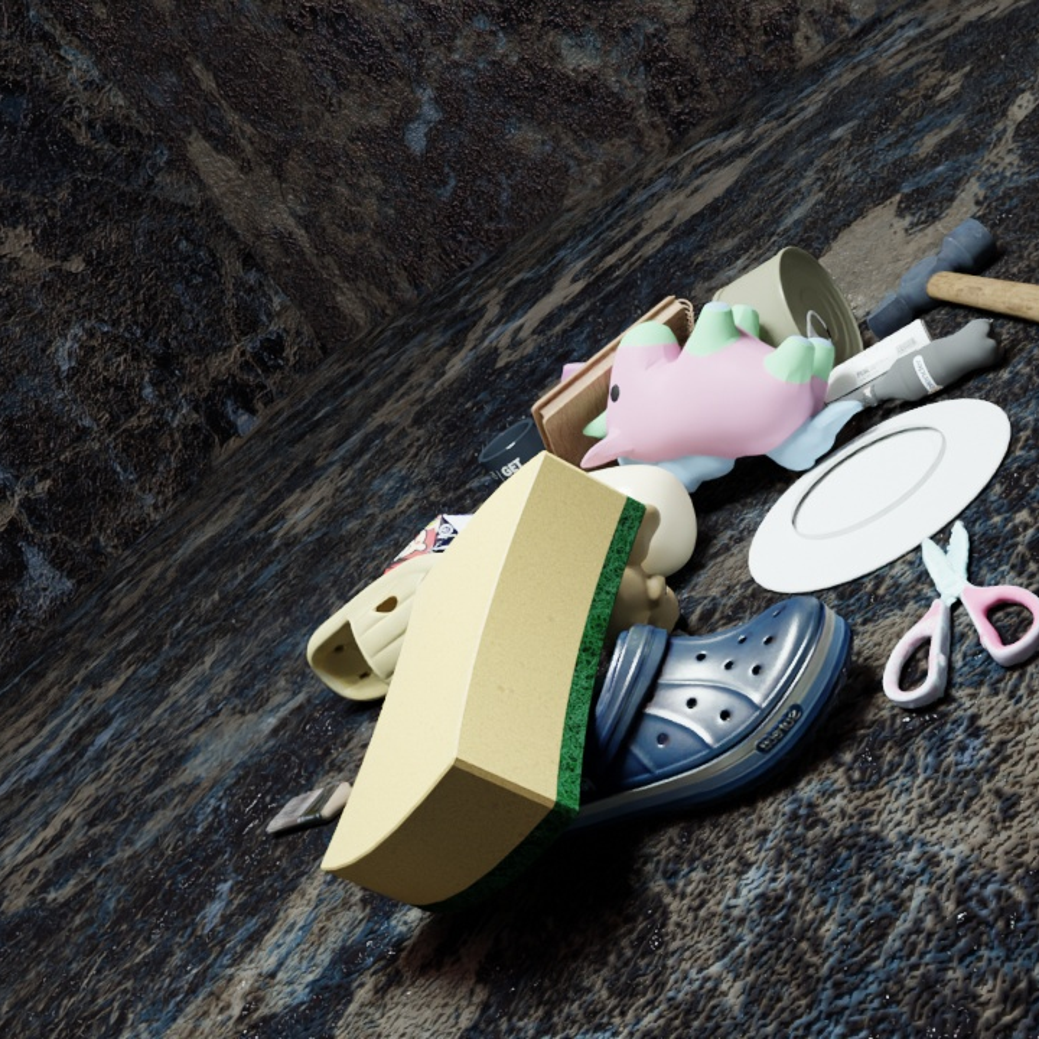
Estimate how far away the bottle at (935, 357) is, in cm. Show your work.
Edge pixels: (854, 396), (991, 325)
Real size ≈ 11.8 cm
Apparent size = sqrt((991 - 854)^2 + (396 - 325)^2) = 154 px
Focal length ≈ 1320 px
Depth = focal length * real size / apparent size = 1320 * 11.8 / 154 = 101.1 cm
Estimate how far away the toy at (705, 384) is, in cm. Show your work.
Edge pixels: (606, 405), (864, 407)
Real size ≈ 20.8 cm
Apparent size = sqrt((864 - 606)^2 + (407 - 405)^2) = 258 px
Depth = focal length * real size / apparent size = 1320 * 20.8 / 258 = 106.4 cm
